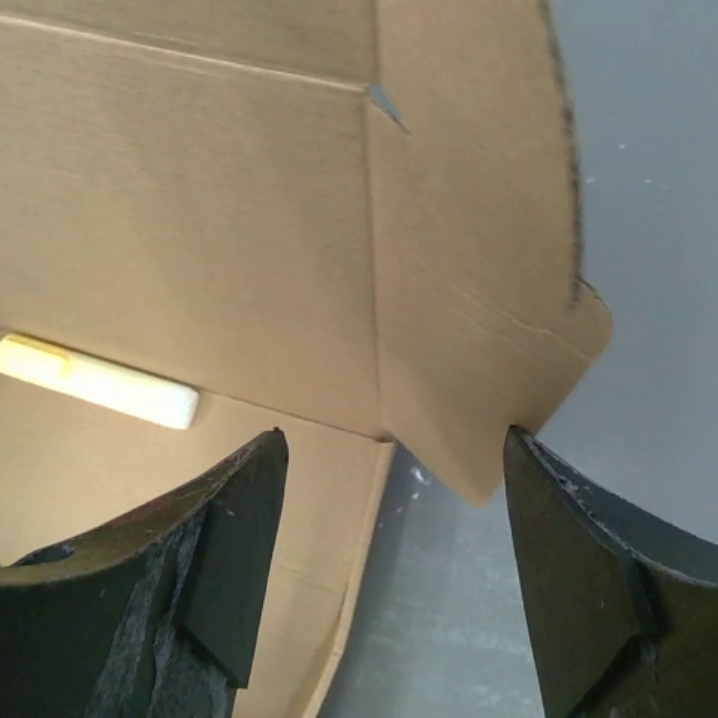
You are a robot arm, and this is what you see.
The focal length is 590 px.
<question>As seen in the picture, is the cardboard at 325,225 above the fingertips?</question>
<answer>yes</answer>
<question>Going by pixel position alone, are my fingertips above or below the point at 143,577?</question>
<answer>above</answer>
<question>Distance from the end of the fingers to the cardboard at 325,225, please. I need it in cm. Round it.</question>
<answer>6 centimetres</answer>
